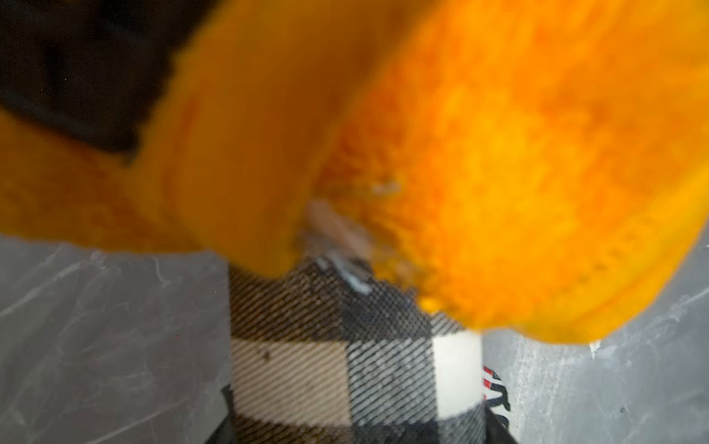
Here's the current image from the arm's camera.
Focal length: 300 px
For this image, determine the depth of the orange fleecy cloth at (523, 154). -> Its depth is about 2.0 in.
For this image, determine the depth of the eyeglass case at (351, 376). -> Its depth is about 2.5 in.
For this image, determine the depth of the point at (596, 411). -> Its depth is about 7.5 in.
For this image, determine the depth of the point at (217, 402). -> Its depth is about 8.7 in.
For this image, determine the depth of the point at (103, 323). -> Its depth is about 9.7 in.
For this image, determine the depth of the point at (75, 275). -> Its depth is about 10.2 in.
